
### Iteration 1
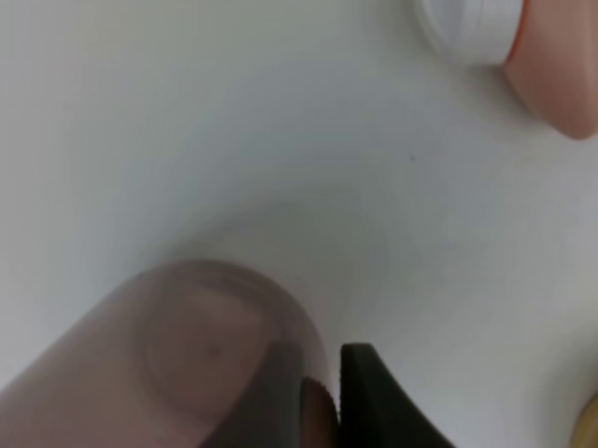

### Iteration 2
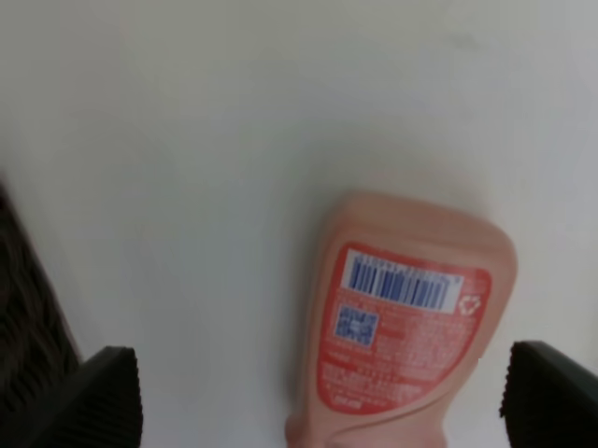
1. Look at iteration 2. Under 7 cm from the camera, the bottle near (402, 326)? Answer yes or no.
No.

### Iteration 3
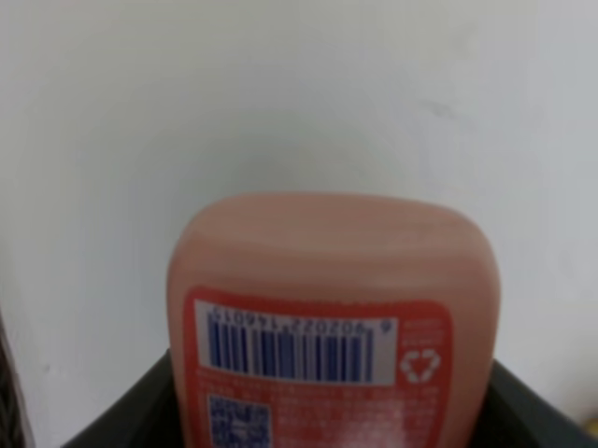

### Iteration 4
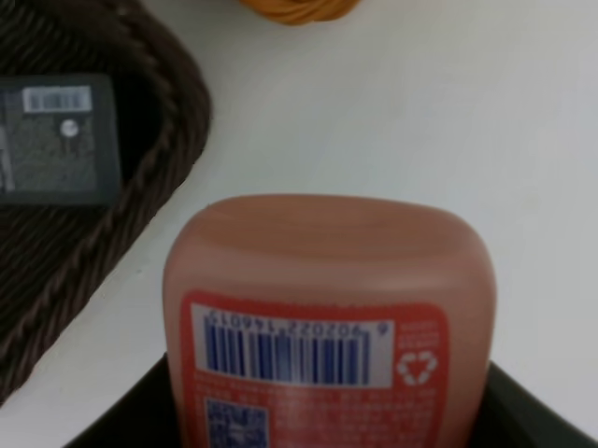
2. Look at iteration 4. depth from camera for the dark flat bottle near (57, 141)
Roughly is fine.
The camera is 26 cm from the dark flat bottle near (57, 141).
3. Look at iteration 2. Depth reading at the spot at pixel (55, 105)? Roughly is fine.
Estimated at 18 cm.
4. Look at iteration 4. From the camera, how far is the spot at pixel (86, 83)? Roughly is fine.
The camera is 25 cm from the spot at pixel (86, 83).
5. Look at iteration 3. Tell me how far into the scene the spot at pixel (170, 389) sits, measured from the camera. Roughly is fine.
Its depth is about 9 cm.
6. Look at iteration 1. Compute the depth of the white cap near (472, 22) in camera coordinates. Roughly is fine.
Approximately 12 cm.
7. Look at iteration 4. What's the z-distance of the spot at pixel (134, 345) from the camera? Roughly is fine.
I'd estimate 33 cm.
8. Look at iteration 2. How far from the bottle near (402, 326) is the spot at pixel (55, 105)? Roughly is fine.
Somewhere around 13 cm.
